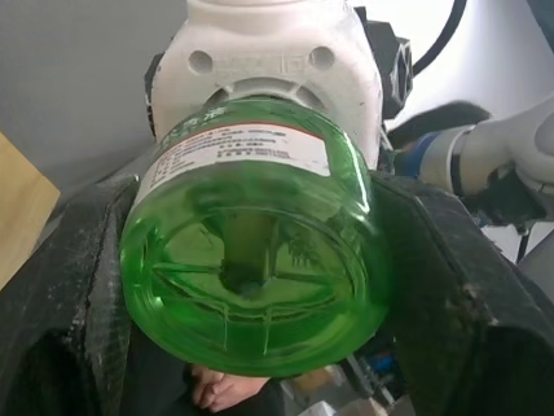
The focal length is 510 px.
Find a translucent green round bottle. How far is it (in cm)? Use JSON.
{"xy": [255, 272], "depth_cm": 8.0}
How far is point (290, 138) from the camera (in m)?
0.08
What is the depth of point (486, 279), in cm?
6.2
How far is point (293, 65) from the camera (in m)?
0.11
